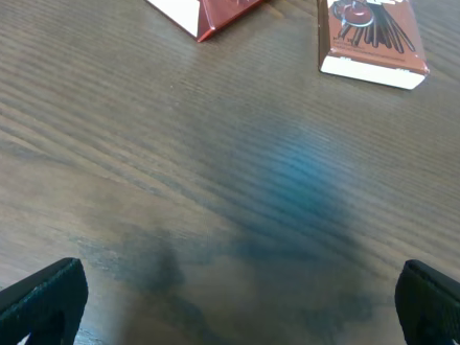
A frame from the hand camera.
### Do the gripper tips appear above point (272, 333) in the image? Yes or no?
Yes.

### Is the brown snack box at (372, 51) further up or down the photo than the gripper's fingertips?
Up.

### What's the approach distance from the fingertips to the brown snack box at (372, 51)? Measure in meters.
0.177 meters.

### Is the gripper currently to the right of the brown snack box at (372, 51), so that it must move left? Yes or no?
No.

